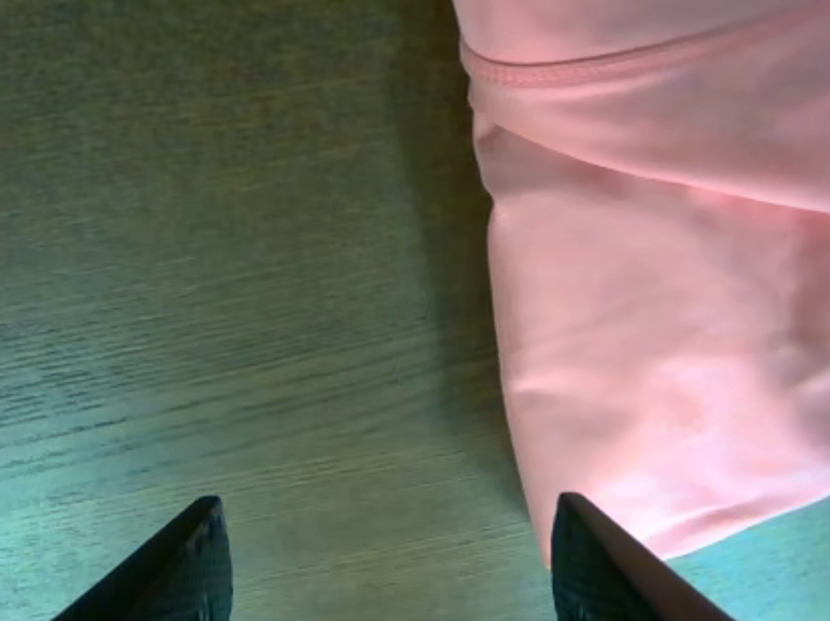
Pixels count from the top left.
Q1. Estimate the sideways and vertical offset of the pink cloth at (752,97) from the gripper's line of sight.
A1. 0.094 m to the right and 0.045 m up, roughly.

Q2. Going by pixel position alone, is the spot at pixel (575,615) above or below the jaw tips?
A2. In the photo, the spot at pixel (575,615) is below the jaw tips.

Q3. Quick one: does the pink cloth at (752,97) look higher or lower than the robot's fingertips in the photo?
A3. The pink cloth at (752,97) is higher in the photo.

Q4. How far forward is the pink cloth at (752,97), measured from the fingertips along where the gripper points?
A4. Around 0.105 m to go.

